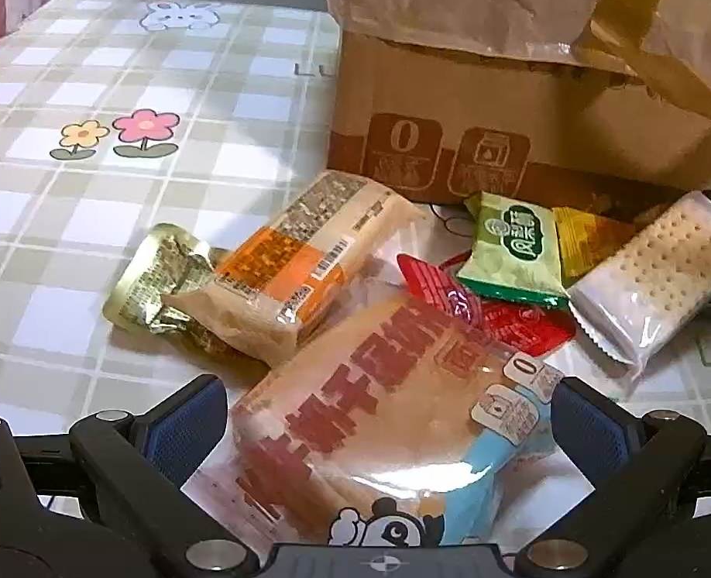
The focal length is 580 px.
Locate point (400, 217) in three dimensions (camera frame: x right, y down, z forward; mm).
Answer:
(20, -32, 256)

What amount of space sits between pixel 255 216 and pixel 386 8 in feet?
0.39

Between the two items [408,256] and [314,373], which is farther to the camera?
[408,256]

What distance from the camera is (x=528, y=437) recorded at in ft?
0.54

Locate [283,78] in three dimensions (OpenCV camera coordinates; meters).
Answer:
(-0.051, -0.144, 0.381)

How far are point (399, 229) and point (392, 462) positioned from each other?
126mm

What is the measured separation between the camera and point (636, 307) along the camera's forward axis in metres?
0.23

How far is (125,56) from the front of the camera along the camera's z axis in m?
0.39

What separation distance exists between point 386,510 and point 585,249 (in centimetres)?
18.5

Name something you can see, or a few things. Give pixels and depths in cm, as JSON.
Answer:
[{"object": "taped cardboard box", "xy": [553, 34], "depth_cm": 22.2}, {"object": "checked tablecloth", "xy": [11, 189], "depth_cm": 27.2}, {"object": "large bread pack", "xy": [390, 421], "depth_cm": 16.4}]

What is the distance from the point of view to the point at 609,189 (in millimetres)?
283

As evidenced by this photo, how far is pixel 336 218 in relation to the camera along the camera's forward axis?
24.0 centimetres

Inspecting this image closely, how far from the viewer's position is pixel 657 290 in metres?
0.23

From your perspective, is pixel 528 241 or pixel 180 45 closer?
pixel 528 241

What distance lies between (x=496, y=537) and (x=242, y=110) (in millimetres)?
283

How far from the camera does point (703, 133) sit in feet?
0.83

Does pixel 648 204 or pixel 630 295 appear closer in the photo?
pixel 630 295

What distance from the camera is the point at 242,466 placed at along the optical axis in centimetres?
16.6
